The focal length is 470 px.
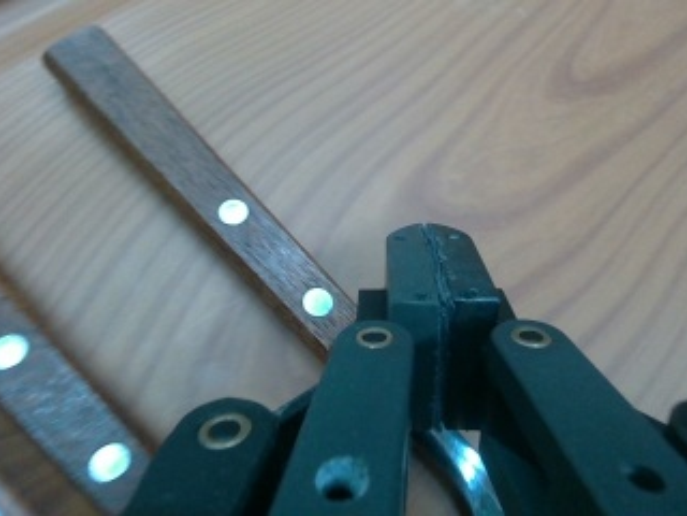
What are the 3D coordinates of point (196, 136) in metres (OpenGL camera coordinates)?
(-0.035, 0.029, -0.115)

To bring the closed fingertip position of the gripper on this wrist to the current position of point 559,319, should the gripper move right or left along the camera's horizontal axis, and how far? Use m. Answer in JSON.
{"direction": "right", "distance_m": 0.038}

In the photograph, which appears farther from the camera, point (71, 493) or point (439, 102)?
point (439, 102)

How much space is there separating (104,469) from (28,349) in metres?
0.026

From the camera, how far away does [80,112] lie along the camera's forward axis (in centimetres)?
12.0

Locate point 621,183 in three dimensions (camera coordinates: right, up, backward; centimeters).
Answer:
(8.4, 2.2, -13.5)

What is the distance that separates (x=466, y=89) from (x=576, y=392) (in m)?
0.106

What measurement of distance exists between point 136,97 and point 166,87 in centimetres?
1.2

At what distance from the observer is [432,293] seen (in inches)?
3.13

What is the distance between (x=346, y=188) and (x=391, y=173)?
1.3cm

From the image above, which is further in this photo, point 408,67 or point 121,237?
point 408,67

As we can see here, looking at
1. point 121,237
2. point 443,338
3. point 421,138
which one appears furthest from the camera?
point 421,138

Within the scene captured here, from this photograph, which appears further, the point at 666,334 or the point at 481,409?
the point at 666,334

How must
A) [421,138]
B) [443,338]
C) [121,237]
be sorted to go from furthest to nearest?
1. [421,138]
2. [121,237]
3. [443,338]

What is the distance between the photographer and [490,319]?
7.8cm

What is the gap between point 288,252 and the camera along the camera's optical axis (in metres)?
0.108

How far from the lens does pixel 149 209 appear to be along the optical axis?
0.113m

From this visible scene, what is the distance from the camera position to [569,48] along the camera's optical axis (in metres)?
0.152

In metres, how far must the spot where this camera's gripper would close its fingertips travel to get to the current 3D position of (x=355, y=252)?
0.016

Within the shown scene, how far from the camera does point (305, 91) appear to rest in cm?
13.1

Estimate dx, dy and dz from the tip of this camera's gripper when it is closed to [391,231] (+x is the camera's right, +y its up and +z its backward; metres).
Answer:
(-0.005, 0.009, -0.009)

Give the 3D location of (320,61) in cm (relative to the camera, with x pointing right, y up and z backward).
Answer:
(-0.6, 5.7, -13.6)

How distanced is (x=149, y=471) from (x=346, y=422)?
0.023 m

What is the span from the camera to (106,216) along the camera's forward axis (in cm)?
11.2

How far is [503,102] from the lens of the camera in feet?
0.457

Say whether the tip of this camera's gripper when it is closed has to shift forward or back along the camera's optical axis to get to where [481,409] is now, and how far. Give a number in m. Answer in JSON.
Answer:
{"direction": "back", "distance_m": 0.029}
